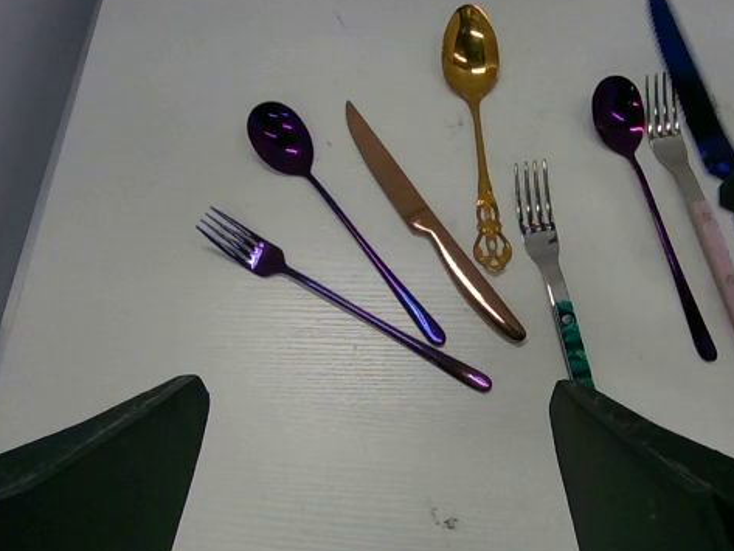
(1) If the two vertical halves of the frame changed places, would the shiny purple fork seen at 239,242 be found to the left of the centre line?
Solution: no
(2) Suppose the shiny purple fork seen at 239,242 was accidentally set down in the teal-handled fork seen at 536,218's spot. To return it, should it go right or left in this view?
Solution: left
